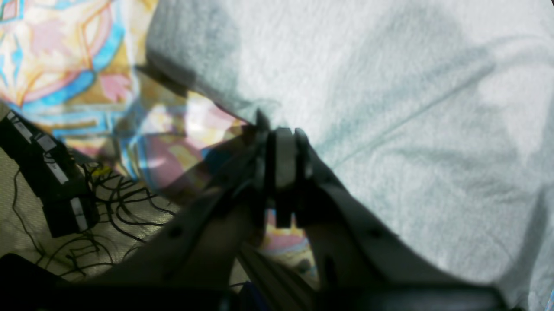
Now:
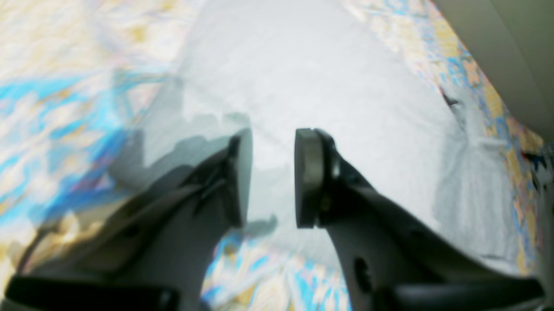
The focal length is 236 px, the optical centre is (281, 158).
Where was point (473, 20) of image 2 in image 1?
out of view
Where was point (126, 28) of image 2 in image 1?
out of view
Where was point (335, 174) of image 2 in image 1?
on the gripper
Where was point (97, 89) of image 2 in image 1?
out of view
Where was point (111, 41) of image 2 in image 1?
out of view
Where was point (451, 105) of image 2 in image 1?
out of view
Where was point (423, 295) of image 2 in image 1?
on the gripper
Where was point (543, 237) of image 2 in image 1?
out of view
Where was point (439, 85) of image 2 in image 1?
out of view
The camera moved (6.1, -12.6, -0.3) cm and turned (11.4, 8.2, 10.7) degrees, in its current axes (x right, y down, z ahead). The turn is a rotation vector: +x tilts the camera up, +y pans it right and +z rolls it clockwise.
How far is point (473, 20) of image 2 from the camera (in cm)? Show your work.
Match in image 1: out of view, so can't triangulate
Depth by eye ≈ 54.4 cm
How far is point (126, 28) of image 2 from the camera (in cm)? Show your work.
Match in image 1: out of view, so can't triangulate
Depth by eye ≈ 17.5 cm
